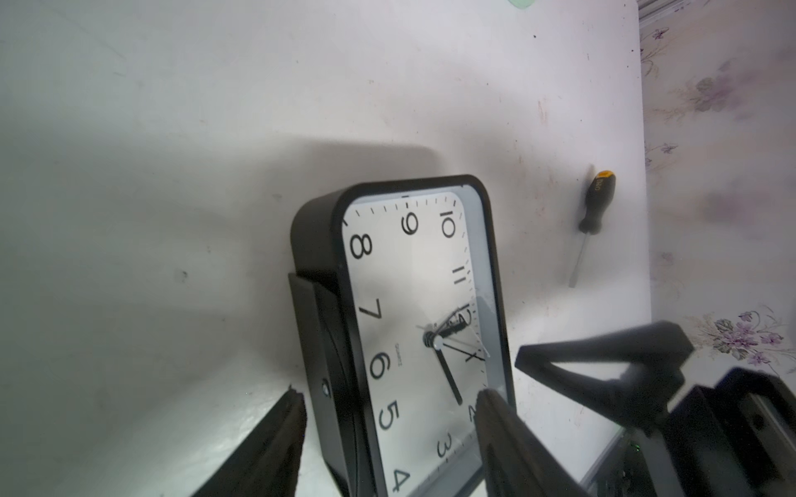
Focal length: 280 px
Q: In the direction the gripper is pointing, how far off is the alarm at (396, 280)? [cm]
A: 4.7 cm from the fingertips.
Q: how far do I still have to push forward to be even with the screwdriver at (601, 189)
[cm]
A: About 26.8 cm, forward only.
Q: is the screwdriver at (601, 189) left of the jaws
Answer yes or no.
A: No.
